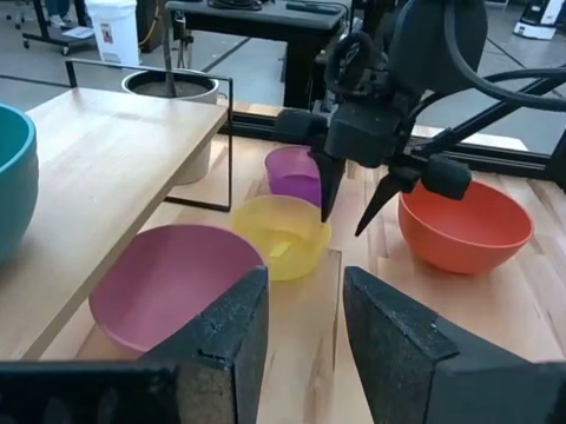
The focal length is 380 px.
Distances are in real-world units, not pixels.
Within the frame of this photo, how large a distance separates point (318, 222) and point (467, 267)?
0.566 feet

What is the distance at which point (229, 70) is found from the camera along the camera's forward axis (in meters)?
3.672

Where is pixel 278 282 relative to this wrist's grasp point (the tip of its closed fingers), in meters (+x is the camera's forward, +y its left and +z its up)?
(0.315, 0.012, -0.058)

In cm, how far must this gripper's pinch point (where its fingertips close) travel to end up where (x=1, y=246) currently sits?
16.2

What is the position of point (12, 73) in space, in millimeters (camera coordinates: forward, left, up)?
(3361, 2448, 1253)

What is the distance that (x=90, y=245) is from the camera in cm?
23.8

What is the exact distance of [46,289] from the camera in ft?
0.679

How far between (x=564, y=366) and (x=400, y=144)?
1.068 feet

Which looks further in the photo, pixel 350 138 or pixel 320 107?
pixel 320 107

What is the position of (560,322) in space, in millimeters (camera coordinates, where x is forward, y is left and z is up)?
(410, -296, -118)

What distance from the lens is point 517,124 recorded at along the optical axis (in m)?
2.748

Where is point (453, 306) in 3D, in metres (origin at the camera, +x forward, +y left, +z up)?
(0.416, -0.184, -0.103)

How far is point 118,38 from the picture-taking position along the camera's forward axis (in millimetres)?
3452

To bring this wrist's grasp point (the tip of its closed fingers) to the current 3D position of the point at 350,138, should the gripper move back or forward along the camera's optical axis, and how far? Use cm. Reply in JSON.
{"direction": "forward", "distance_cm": 19.6}

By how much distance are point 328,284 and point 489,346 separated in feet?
1.216

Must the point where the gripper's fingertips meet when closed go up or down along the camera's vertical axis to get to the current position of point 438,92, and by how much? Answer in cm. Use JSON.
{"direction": "up", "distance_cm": 10.6}

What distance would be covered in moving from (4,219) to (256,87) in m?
3.344

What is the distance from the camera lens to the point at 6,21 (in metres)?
4.856

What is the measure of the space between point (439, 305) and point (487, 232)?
5.35 inches

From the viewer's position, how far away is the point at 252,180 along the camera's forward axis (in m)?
0.596

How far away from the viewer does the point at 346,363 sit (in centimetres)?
35.0

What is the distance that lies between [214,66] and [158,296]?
11.593 ft

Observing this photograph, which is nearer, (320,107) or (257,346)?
(257,346)

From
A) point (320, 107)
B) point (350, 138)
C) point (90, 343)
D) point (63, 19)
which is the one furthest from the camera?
point (63, 19)

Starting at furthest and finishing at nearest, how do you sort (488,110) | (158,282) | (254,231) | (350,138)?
(488,110) → (254,231) → (158,282) → (350,138)

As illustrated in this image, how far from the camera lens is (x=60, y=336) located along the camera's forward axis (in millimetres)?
345

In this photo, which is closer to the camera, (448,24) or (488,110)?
(448,24)
